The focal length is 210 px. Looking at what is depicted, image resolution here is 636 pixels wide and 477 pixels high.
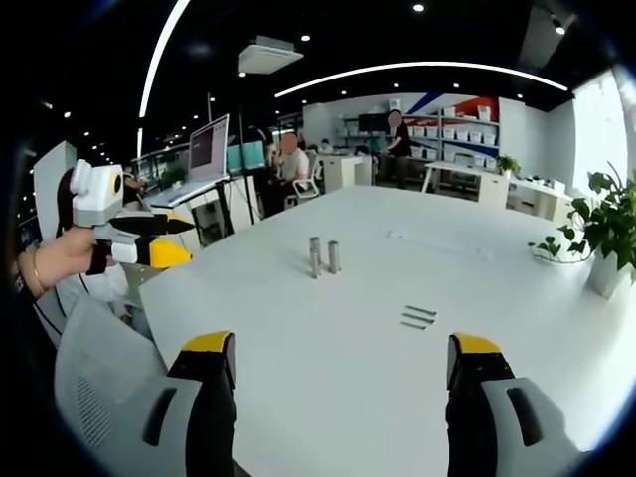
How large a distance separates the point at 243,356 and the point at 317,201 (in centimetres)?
76.2

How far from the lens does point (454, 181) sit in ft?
11.692

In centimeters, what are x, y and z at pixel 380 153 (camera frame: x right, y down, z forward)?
(95.3, -174.0, 378.5)

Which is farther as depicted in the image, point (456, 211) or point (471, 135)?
point (471, 135)

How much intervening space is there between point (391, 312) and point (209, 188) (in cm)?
66.6

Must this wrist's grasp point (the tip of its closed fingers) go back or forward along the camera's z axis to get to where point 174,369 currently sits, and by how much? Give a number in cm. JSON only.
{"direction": "back", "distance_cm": 6.5}

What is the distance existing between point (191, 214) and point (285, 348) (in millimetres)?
1942

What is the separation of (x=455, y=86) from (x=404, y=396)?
19.826 feet

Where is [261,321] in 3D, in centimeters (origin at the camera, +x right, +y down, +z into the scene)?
(-11.1, 12.6, 30.9)

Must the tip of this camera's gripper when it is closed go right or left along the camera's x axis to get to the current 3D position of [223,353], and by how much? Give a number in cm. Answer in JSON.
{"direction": "left", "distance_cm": 5.5}

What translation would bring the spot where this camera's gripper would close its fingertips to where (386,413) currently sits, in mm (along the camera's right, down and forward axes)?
(55, 124, 42)

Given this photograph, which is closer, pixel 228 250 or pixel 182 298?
pixel 182 298

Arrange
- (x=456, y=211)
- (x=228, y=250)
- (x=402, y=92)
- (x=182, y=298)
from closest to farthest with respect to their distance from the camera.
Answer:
(x=182, y=298)
(x=228, y=250)
(x=456, y=211)
(x=402, y=92)

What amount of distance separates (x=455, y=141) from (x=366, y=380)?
5.423 metres

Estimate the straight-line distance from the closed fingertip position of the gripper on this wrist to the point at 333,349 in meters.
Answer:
0.156

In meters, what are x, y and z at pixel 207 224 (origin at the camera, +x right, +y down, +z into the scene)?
(-1.532, -0.231, 2.282)

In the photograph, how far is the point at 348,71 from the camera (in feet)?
10.737

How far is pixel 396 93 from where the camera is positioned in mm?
4489

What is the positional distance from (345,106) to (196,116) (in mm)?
4136

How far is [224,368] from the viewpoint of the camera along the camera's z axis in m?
0.073

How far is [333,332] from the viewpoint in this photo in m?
0.286

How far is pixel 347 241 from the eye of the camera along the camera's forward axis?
54.6 cm

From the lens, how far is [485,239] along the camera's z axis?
19.88 inches

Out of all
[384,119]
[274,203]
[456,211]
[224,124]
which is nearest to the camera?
[224,124]

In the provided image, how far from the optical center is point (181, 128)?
3.797m

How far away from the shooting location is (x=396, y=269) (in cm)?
41.9

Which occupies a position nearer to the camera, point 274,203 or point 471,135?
point 274,203
